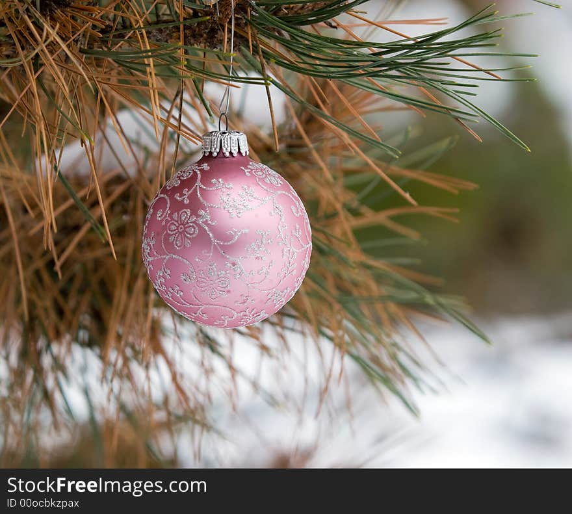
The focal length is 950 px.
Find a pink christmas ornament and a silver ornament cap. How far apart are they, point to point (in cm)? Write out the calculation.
Pink christmas ornament: pixel (226, 238), depth ≈ 36.3 cm
Silver ornament cap: pixel (225, 143), depth ≈ 37.8 cm
Difference across the image ≈ 3.8 cm
Depth difference = 37.8 - 36.3 = 1.5 cm
Total distance = √(difference across the image² + depth difference²) = √(3.8² + 1.5²) = 4.1 cm
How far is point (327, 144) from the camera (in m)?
0.501
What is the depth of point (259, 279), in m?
0.368
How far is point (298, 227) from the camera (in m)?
0.379
